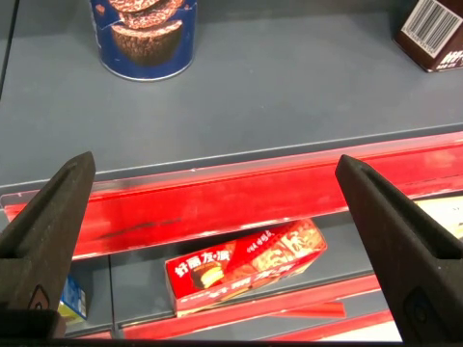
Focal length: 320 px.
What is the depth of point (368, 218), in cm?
10.0
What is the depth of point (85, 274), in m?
0.536
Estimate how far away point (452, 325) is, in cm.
6.6
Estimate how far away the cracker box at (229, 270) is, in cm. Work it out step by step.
Physical size: about 23.0 cm
Opposite edges: (170, 289), (325, 240)
Size in the image = sqrt((325 - 170)^2 + (289 - 240)^2) = 163 px
Depth = focal length * physical size / size in the image = 320 * 23.0 / 163 = 45.2 cm
